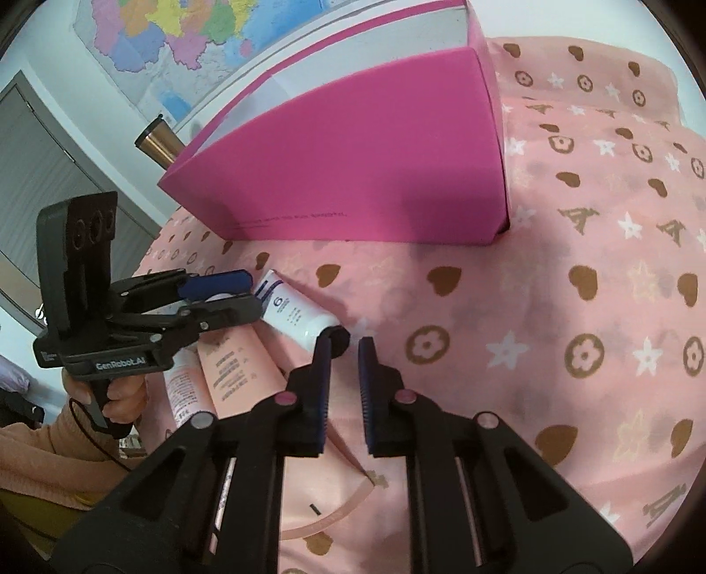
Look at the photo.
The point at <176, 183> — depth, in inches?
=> about 7.9 in
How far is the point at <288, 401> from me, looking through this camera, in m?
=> about 0.076 m
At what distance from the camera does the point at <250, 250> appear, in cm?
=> about 25.1 cm
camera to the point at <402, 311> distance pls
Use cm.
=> about 14.0 cm
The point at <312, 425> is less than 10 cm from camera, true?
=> yep
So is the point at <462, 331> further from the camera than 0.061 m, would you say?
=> yep
